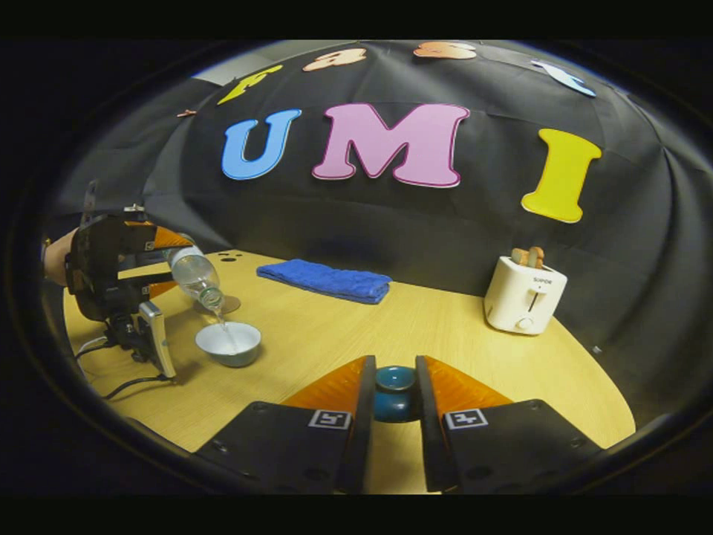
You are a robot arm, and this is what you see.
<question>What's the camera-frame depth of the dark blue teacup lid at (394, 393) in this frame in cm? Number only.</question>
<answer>11</answer>
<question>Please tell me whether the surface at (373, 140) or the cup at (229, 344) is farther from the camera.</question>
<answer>surface at (373, 140)</answer>
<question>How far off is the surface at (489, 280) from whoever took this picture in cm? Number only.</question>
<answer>57</answer>
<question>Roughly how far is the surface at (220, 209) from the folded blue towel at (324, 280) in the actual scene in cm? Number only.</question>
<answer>62</answer>
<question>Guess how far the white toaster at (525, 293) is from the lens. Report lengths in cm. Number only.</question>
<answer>36</answer>
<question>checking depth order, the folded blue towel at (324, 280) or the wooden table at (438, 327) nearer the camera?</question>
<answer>wooden table</answer>
